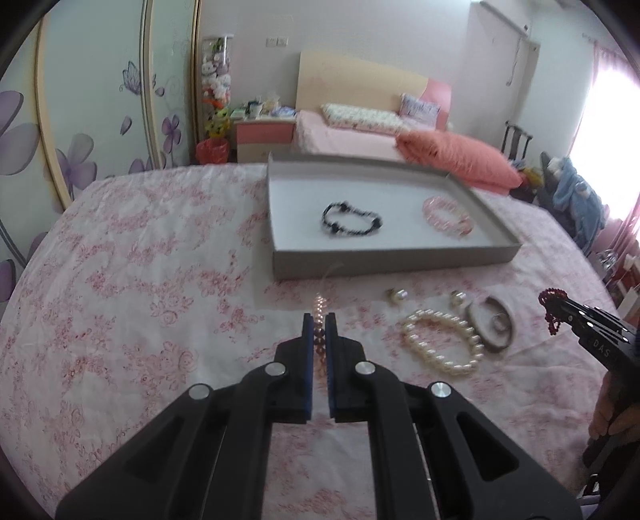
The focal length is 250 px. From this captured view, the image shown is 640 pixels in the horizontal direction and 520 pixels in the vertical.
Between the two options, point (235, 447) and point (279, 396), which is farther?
point (279, 396)

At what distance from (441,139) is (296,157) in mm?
1170

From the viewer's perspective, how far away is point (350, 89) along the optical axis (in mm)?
1702

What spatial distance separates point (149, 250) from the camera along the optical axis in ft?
0.69

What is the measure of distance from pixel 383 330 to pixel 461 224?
214 mm

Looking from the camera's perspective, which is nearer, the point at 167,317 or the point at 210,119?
the point at 167,317

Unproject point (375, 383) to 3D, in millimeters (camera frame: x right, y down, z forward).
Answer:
(16, 36, 64)

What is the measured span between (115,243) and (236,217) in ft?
0.51

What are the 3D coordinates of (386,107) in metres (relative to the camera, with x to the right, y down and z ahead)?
(0.599, -1.375, 1.842)

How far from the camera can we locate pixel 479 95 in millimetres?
1804

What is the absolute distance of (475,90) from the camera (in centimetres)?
175.8

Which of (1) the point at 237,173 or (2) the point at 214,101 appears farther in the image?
(2) the point at 214,101

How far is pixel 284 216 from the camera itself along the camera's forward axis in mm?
273

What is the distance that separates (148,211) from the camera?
254mm

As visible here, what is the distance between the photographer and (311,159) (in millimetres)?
339

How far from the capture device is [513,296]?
0.23m

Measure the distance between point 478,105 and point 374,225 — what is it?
9.501ft

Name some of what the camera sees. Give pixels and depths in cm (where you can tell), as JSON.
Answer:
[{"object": "pearl bracelet", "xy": [441, 341]}, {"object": "grey tray", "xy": [392, 263], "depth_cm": 21.6}, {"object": "black bracelet", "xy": [352, 220]}, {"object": "pale pink bead bracelet", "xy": [320, 308]}]
